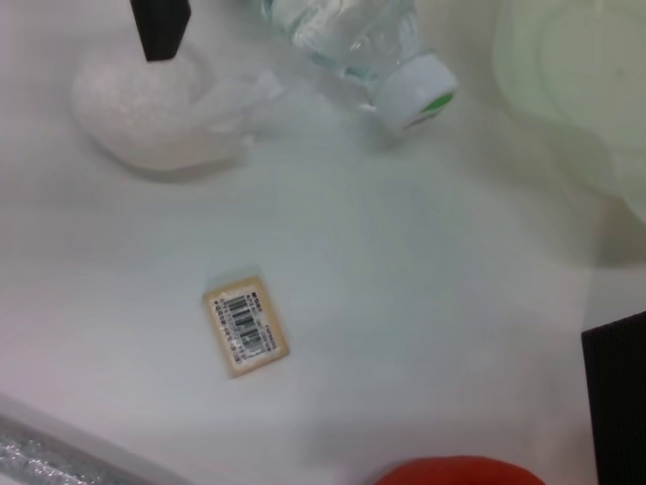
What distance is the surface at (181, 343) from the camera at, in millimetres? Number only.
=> 228
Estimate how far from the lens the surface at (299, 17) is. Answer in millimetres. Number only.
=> 252
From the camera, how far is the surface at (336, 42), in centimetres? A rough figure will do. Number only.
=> 25
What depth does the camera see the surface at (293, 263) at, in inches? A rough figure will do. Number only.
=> 10
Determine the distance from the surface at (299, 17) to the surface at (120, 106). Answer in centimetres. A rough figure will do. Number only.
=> 8
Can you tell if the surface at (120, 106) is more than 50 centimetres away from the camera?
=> no
